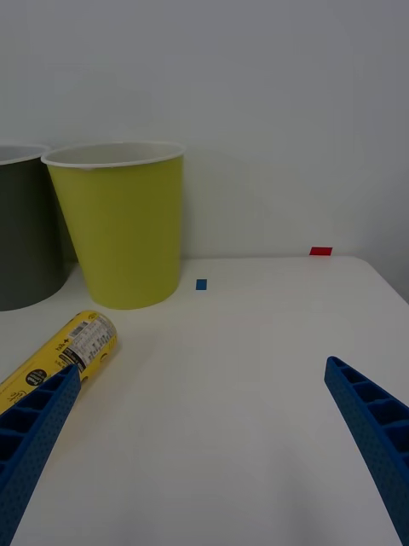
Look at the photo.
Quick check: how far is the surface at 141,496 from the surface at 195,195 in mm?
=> 490
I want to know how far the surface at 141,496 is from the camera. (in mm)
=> 285
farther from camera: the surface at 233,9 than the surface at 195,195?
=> No.
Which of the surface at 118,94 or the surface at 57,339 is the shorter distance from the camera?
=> surface at 57,339
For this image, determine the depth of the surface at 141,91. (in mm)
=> 548
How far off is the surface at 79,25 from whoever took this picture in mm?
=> 504
